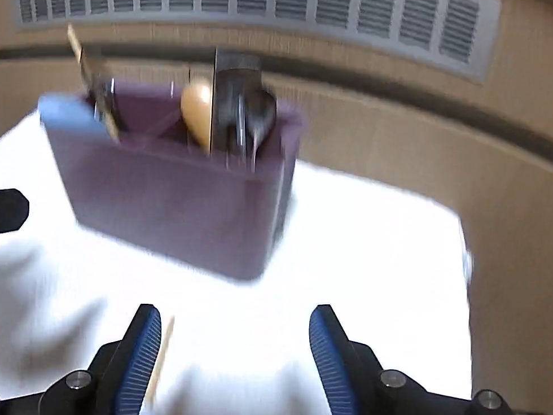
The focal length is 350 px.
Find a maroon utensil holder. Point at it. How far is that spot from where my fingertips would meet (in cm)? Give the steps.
Where the fingertips would meet: at (237, 316), depth ≈ 12.9 cm
Maroon utensil holder: at (150, 191), depth ≈ 22.1 cm
Forward = object depth − fingertip depth = 22.1 − 12.9 = 9.2 cm
Right of the fingertips ≈ -5.6 cm
Down from the fingertips ≈ -5.5 cm
Distance = √(forward² + right² + down²) = √(9.2² + (-5.6)² + (-5.5)²) = 12.1 cm
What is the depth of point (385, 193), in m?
0.334
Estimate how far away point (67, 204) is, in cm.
31.5
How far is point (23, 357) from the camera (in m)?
0.197
